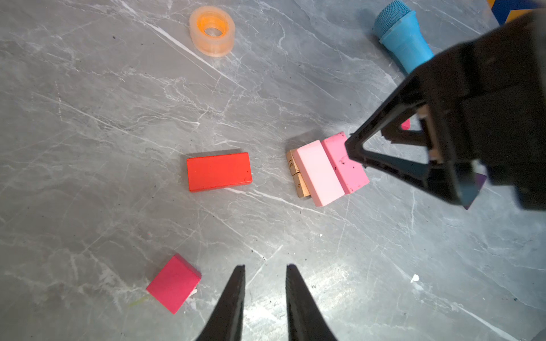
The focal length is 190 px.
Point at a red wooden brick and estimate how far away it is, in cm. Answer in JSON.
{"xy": [222, 171], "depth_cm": 18.8}
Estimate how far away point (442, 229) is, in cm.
25.2
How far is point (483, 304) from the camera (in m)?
0.240
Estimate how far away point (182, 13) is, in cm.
23.8
